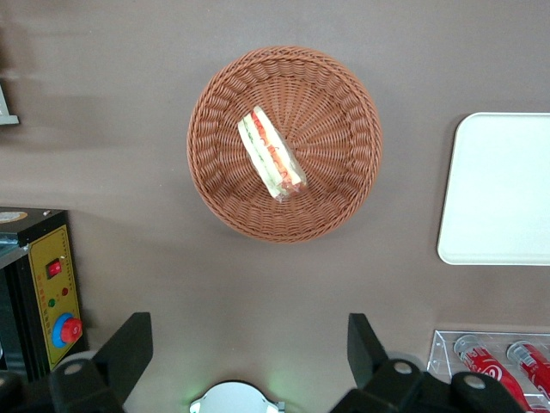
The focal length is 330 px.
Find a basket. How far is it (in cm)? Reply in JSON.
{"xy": [312, 98], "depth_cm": 51.9}
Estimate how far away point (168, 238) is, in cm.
60.5
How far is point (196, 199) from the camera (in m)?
0.58
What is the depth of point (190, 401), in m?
0.72
